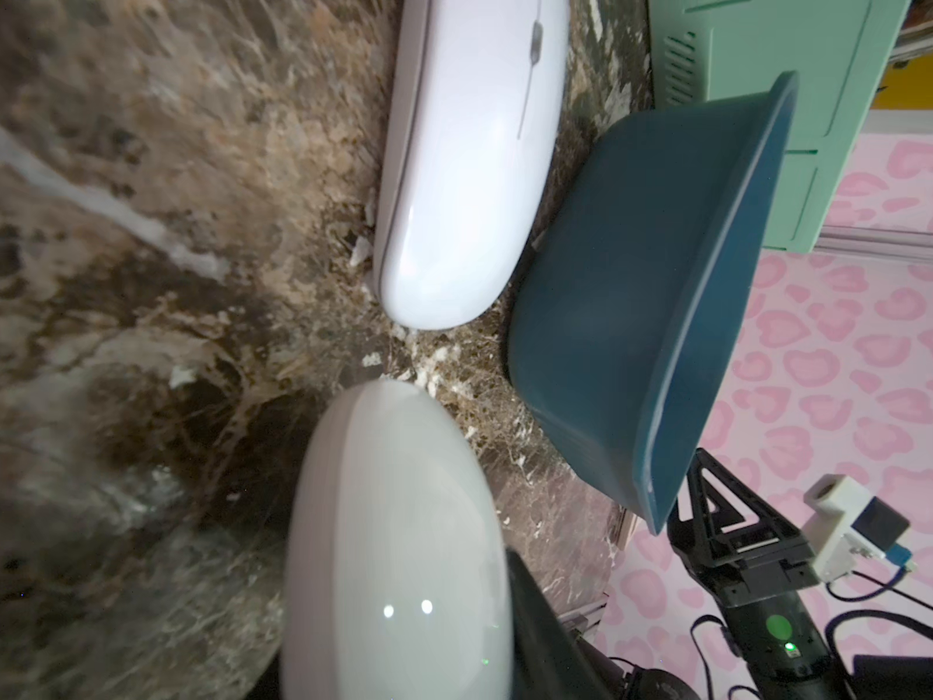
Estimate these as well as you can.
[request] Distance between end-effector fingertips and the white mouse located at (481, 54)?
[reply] 10.9 cm
